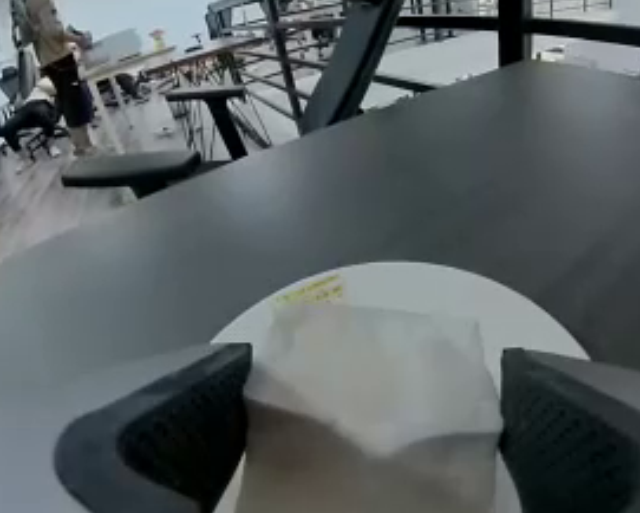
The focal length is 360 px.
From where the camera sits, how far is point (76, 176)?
531 millimetres

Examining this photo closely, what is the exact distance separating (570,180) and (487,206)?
7.4cm

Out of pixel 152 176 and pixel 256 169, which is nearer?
pixel 256 169

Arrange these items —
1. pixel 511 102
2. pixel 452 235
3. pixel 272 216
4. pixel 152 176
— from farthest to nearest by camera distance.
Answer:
pixel 152 176
pixel 511 102
pixel 272 216
pixel 452 235

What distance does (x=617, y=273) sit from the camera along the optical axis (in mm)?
155

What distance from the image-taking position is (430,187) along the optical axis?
0.819 feet

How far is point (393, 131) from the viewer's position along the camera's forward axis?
0.33 m

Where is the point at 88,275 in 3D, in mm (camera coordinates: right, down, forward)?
(-173, 19, 256)

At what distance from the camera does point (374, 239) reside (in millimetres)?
225

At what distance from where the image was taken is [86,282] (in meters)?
0.25

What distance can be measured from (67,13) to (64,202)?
5732 mm

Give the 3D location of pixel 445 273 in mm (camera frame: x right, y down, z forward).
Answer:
(64, 10, 179)

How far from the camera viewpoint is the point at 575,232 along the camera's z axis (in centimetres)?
18.4

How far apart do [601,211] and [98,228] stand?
397mm

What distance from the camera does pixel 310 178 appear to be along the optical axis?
291mm

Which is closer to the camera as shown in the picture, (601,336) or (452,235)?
(601,336)

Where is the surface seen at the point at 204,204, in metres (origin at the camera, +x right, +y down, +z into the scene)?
(-0.096, -0.041, 0.294)

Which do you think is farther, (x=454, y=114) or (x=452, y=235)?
(x=454, y=114)

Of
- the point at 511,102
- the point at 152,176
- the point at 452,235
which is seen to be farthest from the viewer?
the point at 152,176

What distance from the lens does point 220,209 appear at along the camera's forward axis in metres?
0.28

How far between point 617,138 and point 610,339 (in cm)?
22.2

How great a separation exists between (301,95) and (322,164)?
1635 mm

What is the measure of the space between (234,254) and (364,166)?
0.418 ft
